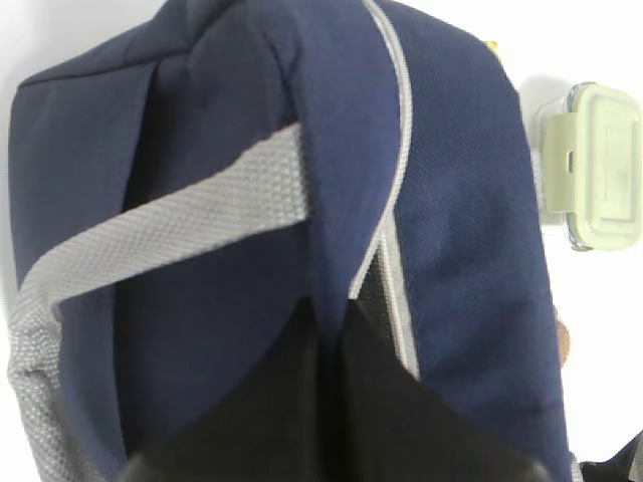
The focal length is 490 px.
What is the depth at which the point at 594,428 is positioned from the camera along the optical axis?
514mm

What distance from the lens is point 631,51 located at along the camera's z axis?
0.558m

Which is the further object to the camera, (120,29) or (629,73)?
(629,73)

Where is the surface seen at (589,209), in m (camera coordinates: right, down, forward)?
(0.249, -0.014, 0.463)

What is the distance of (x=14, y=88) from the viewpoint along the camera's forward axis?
0.275 metres

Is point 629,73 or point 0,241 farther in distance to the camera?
point 629,73

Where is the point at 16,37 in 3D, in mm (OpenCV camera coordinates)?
(-170, -104, 278)

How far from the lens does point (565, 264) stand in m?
0.502

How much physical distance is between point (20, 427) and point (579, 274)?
495mm

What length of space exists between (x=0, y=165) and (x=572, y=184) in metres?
0.434

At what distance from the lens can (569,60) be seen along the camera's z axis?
1.655ft

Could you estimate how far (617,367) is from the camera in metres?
0.535

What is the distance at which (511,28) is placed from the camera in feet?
1.526

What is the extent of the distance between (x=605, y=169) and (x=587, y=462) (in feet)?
0.993

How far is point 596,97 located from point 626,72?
0.135 meters

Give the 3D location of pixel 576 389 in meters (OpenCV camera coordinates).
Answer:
(0.257, 0.166, 0.503)

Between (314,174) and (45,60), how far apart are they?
10.28 inches

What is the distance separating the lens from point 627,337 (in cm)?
54.5

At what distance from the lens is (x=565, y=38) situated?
50.1 centimetres
